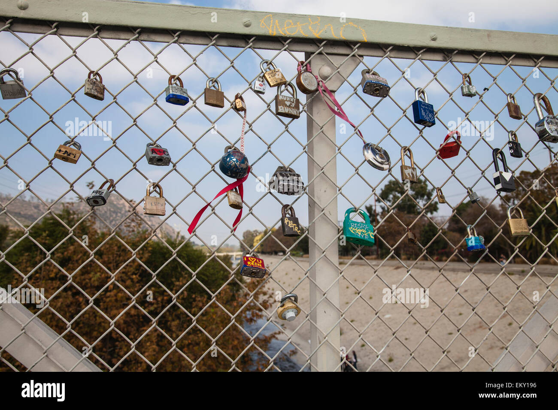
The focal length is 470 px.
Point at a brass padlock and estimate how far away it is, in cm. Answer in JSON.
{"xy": [287, 104], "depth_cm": 82.7}
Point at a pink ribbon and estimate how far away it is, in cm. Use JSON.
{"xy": [216, 196], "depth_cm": 80.6}
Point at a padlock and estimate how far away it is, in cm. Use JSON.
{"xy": [502, 176], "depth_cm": 96.9}
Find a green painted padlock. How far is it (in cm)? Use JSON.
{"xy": [358, 228], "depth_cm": 84.7}
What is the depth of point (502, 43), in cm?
97.5
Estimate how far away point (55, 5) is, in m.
0.778
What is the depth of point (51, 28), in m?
0.786
